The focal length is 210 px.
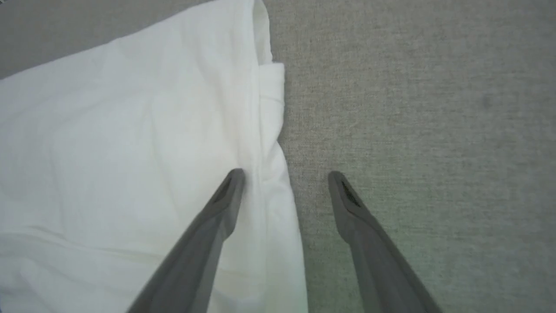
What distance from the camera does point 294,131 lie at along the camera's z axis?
112mm

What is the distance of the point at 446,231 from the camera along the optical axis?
0.284 feet

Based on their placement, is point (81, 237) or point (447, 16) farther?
point (81, 237)

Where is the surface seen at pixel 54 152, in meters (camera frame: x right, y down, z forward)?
(-0.167, -0.003, 0.153)

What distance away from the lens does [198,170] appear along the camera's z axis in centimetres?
12.0

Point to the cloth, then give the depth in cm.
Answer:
[109, 131], 14.4 cm

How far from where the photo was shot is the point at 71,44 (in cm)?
18.7

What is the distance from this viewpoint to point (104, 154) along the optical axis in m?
0.142

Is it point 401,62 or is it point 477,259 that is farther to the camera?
point 401,62

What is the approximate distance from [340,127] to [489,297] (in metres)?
0.090

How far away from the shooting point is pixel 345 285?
0.092m

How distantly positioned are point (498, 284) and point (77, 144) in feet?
0.811

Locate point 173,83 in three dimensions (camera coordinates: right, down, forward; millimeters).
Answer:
(-67, -47, 138)

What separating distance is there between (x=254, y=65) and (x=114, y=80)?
0.113 m

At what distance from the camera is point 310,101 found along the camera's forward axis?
0.113 meters

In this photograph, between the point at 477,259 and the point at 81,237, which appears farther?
the point at 81,237

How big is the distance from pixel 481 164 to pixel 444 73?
0.045 meters

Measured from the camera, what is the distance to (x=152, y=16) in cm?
16.4
